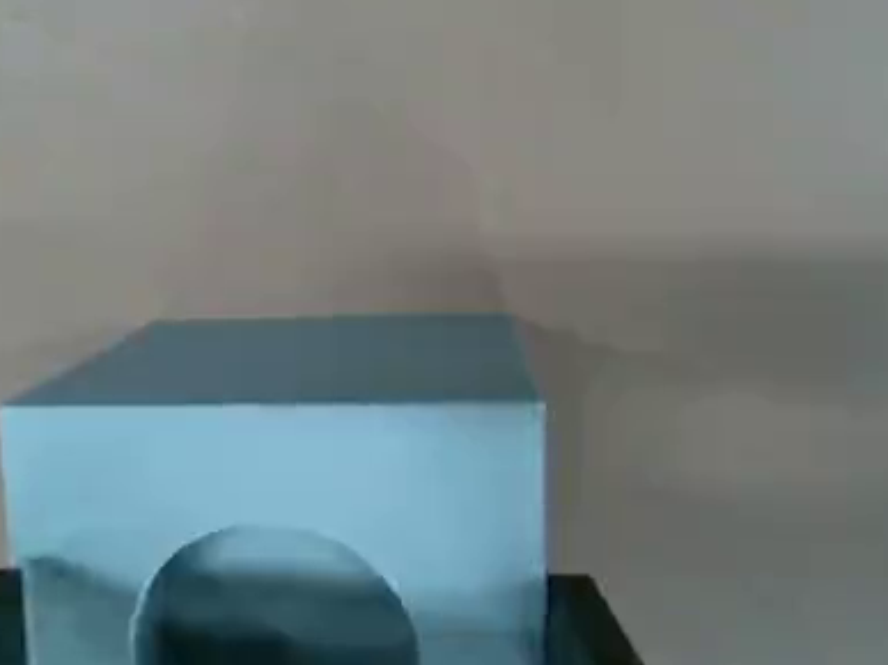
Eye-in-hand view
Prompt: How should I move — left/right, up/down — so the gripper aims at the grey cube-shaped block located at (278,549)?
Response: left by 0.2 centimetres, then up by 0.6 centimetres

